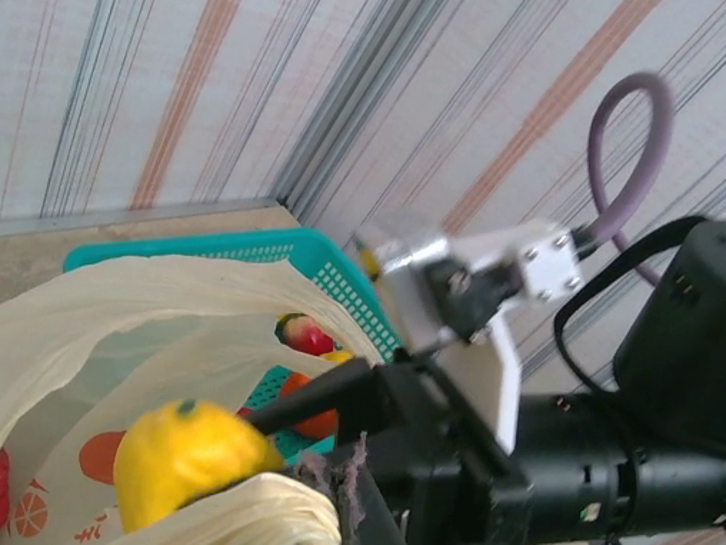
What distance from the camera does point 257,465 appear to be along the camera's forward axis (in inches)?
6.94

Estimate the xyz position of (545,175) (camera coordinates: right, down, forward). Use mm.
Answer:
(244, -130, 772)

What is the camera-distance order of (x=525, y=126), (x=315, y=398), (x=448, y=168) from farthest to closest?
(x=448, y=168), (x=525, y=126), (x=315, y=398)

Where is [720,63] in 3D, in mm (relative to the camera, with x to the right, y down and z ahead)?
(400, -233, 655)

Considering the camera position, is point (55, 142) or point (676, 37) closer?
point (55, 142)

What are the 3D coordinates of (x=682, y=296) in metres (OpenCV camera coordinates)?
(0.099, 0.008, 0.178)

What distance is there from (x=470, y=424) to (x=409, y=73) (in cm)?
75.1

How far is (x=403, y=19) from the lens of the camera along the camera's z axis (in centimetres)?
82.1

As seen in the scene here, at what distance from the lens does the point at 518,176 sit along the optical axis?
2.593 ft

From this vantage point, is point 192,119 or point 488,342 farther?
point 192,119

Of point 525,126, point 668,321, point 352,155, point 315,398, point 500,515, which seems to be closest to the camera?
point 500,515

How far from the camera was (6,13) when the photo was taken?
1.519ft

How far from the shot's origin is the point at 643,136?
2.313 ft

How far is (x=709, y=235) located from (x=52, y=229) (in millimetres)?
648

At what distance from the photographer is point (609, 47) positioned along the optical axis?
27.95 inches

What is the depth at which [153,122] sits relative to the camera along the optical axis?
66.8 centimetres

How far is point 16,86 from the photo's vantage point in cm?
51.3

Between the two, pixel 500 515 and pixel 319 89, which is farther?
pixel 319 89

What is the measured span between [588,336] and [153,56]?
0.647 metres

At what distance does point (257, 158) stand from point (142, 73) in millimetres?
276

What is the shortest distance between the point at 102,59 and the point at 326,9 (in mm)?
309

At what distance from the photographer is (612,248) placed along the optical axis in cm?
74.0

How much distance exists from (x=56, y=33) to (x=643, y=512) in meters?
0.581
